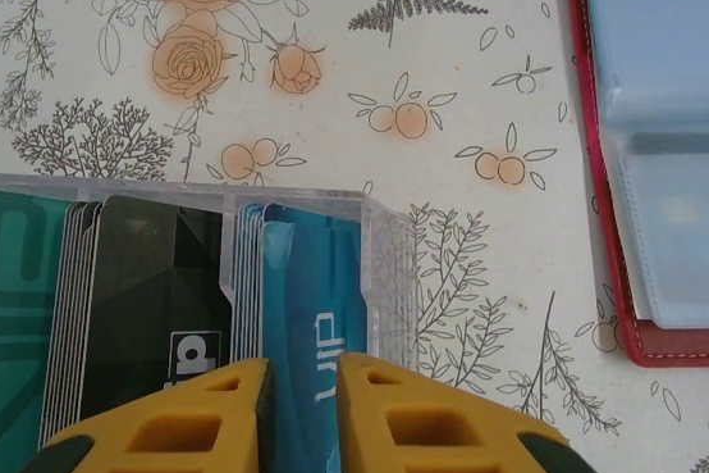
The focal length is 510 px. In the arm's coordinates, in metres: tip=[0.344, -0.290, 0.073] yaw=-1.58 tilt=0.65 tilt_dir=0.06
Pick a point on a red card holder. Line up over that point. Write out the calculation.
Red card holder: at (653, 346)
Going straight down, the gripper lands at: (311, 364)
Error right in the image ≈ 0.099 m
Error up in the image ≈ -0.001 m
Image right, in the arm's axes = (cos(yaw), sin(yaw)) = (cos(-1.58), sin(-1.58)) = (-0.009, -1.000)
Image up, in the arm's axes = (-sin(yaw), cos(yaw)) = (1.000, -0.009)
Move = error right × image right + error up × image up = 0.099 × (-0.009, -1.000) + (-0.001) × (1.000, -0.009) = (-0.002, -0.099) m
New position = tip + move = (0.344, -0.290) + (-0.002, -0.099) = (0.342, -0.389) m
Distance to move = √((-0.002)² + (-0.099)²) = 0.099 m
Lined up before the move (within 0.02 m)? 0.099 ≥ 0.02, so no
